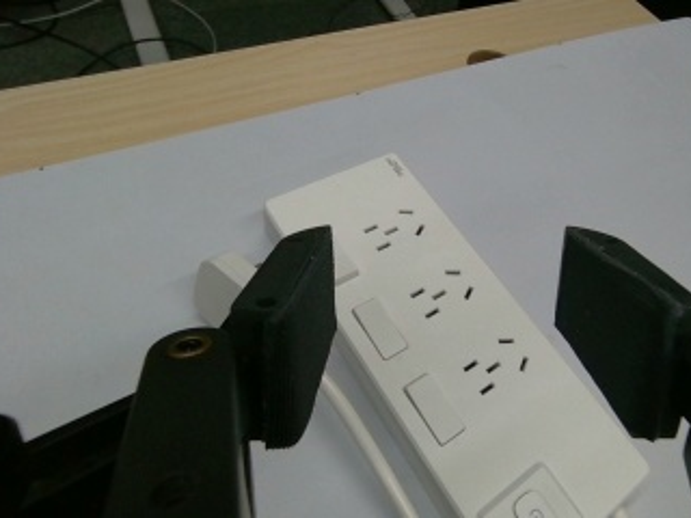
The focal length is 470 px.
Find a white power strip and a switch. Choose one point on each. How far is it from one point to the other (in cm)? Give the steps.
White power strip: pixel (519, 450), depth ~ 20.1 cm
Switch: pixel (370, 314), depth ~ 21.9 cm
Gap across the image ~ 8.7 cm
Depth gap = 21.9 - 20.1 = 1.8 cm
Distance = sqrt(gap across the image**2 + depth gap**2) = sqrt(8.7**2 + 1.8**2) = 8.9 cm
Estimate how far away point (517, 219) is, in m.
0.30
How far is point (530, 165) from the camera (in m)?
0.33
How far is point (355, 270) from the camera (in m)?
0.23
